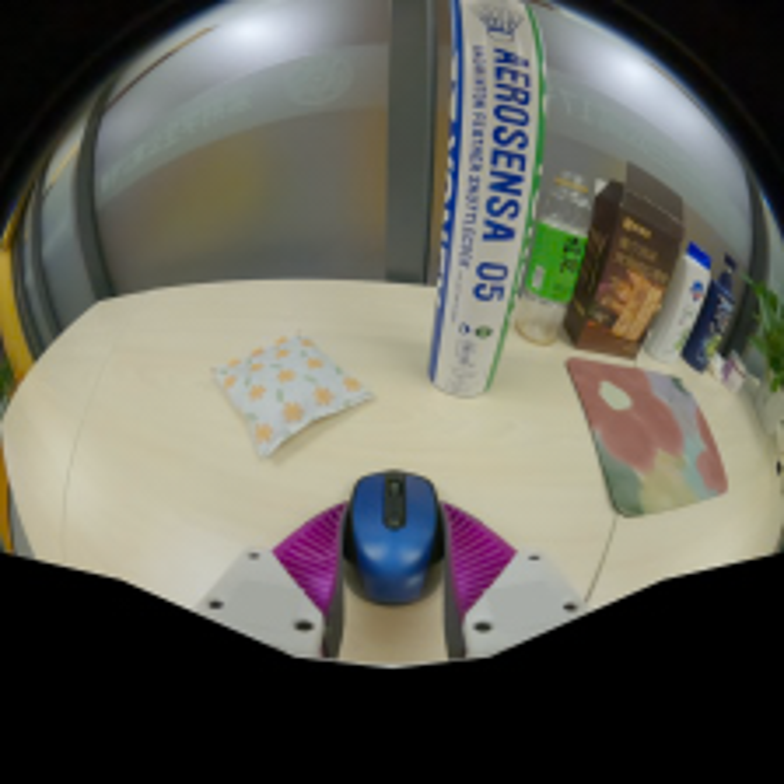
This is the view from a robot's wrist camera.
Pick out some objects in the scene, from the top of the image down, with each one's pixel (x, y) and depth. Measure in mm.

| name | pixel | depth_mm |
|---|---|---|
| clear plastic bottle | [558, 243] | 251 |
| floral fabric pouch | [285, 386] | 243 |

